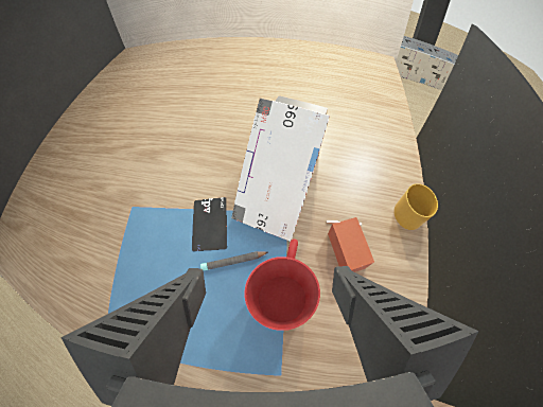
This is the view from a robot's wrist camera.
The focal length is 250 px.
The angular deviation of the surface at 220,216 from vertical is 90°.
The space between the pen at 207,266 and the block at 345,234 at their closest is 9.1 cm.
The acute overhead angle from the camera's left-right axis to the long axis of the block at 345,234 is 76°.
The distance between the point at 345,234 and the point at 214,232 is 18.7 cm.
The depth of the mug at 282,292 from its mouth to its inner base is 7.1 cm.
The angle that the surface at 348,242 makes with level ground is 0°.
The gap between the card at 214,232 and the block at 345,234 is 14.7 cm.
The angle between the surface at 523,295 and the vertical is 0°.
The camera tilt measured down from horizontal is 62°.
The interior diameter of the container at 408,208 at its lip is 5.4 cm.
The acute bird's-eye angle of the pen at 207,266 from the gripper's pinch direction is 13°.
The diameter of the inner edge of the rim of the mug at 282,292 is 7.6 cm.
